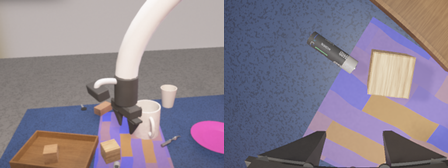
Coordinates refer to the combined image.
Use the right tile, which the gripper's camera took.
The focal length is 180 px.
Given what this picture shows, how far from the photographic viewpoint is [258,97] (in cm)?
25.8

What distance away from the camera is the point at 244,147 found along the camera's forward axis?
11.54 inches

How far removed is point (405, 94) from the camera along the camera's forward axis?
177 mm

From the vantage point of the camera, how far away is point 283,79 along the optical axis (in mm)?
243

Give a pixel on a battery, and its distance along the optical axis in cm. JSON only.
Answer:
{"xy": [332, 52], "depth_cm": 20.4}

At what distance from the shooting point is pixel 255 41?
23.5cm

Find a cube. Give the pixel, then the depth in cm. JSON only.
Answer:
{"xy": [390, 73], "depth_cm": 17.4}

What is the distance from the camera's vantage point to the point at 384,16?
20.1 cm

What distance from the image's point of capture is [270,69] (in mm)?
243

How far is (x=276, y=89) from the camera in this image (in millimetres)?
249
